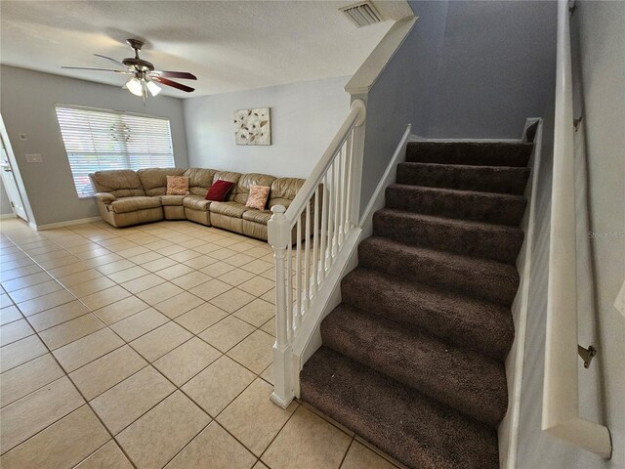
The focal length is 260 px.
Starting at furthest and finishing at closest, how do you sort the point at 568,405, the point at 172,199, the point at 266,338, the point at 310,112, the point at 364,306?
the point at 172,199
the point at 310,112
the point at 266,338
the point at 364,306
the point at 568,405

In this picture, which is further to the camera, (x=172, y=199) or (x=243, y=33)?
(x=172, y=199)

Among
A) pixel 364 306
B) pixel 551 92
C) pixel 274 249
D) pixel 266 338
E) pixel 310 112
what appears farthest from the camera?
pixel 310 112

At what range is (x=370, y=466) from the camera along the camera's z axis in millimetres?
1210

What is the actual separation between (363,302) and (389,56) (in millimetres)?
1594

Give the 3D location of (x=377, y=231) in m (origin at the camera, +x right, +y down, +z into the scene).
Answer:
(0.49, -0.03, 1.99)

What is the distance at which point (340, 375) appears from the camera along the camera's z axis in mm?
1449

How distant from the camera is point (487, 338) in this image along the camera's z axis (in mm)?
1301

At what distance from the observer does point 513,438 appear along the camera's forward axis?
3.23ft

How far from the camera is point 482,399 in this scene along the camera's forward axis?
1156 millimetres

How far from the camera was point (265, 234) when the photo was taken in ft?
13.2

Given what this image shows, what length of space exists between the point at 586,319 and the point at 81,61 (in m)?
5.37

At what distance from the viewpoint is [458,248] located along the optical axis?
5.59ft

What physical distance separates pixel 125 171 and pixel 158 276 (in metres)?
3.36

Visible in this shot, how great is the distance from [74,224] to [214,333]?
4544 mm

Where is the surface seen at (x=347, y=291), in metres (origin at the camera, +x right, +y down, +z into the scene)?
(0.22, 0.37, 1.72)

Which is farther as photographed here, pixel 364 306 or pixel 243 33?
pixel 243 33

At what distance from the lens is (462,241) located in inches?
66.3

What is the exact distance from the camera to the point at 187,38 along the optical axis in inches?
107

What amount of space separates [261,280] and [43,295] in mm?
2055

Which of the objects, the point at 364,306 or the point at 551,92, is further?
the point at 551,92

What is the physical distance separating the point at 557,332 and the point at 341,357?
1.24 m

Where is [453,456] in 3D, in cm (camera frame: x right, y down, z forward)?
(59, 92, 110)
